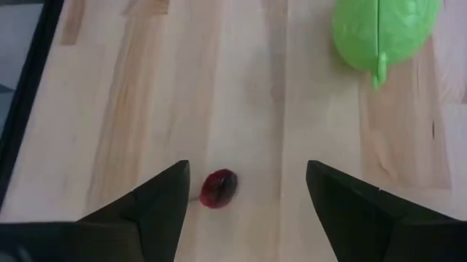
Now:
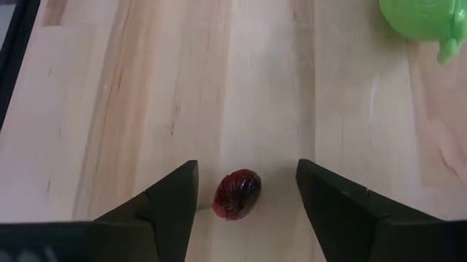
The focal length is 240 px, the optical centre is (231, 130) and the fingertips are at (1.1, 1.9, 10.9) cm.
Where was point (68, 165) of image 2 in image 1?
[82, 165]
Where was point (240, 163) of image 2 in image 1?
[222, 163]
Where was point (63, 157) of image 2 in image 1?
[77, 158]
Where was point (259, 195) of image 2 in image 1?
[236, 189]
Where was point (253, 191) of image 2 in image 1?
[231, 186]
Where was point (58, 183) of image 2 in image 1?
[74, 180]
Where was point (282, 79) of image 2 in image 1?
[259, 95]
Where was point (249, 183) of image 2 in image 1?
[227, 180]
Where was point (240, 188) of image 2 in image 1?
[220, 183]
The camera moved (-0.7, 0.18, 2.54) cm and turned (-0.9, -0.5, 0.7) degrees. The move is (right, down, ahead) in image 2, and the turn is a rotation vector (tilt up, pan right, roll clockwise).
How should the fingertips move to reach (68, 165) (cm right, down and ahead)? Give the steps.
Match in image 1: (82, 165)
Lens distortion: small, but there's too little parallax to triangulate reliably
Depth ~ 12.1 cm
Right of the camera = (x - centre x) * depth / focal length = (68 - 231) * 12.1 / 240 = -8.2 cm
Down from the camera = (y - centre y) * depth / focal length = (165 - 130) * 12.1 / 240 = 1.8 cm
From the fingertips = (right, down, depth) - fingertips = (-8.2, 1.8, 12.1) - (1.1, 1.9, 10.9) = (-9.3, -0.1, 1.2) cm
Between the fingers? no
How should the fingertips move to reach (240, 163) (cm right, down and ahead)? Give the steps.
Match in image 1: (222, 163)
Lens distortion: small
Without the rotation = (222, 163) rotated by (0.9, 0.5, -0.7) degrees = (224, 159)
Disparity in x = 224 - 240 = -16 px
Pixels from centre = 224 - 231 = -7 px
Depth = (focal length * move right - pixels from centre * move ahead) / disparity = (240 * (-0.7) - (-7) * 2.54) / (-16) = (-168 - (-17.78)) / (-16) = -150.22 / (-16) = 9.4 cm
Right of the camera = (x - centre x) * depth / focal length = (240 - 231) * 9.4 / 240 = 0.4 cm
Down from the camera = (y - centre y) * depth / focal length = (163 - 130) * 9.4 / 240 = 1.3 cm
From the fingertips = (right, down, depth) - fingertips = (0.4, 1.3, 9.4) - (1.1, 1.9, 10.9) = (-0.7, -0.6, -1.5) cm
Between the fingers? maybe
